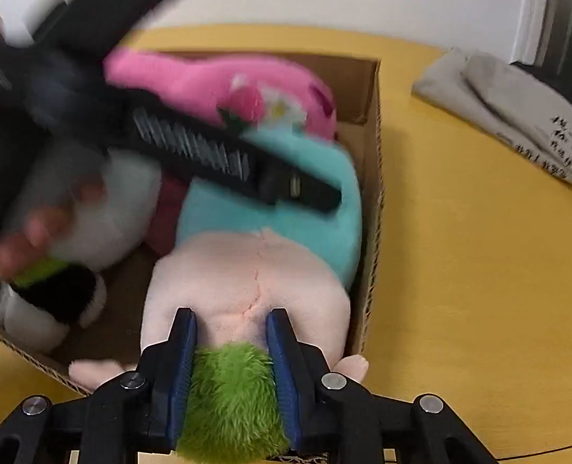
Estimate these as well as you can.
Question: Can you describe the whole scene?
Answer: An open cardboard box full of colourful soft toys sits on a yellow surface, with a grey cloth item lying behind it to the right. A black gripper is in front, its jaws around something green and fluffy, and a blurry dark object and some fingertips show at the left.

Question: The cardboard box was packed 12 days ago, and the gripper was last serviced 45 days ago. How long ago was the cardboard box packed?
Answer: 12 days ago

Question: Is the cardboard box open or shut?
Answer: The cardboard box is open at the top.

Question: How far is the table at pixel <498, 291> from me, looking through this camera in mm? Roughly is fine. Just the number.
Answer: 248

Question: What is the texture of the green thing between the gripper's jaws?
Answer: It has a fluffy, furry texture.

